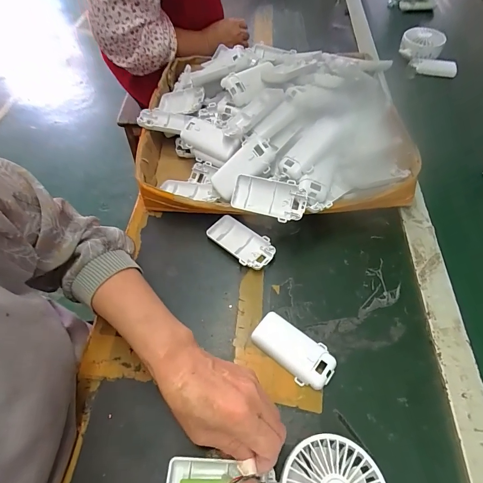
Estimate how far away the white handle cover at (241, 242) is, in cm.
45.0
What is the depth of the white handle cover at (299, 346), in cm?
36.7
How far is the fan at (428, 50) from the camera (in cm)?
71.4
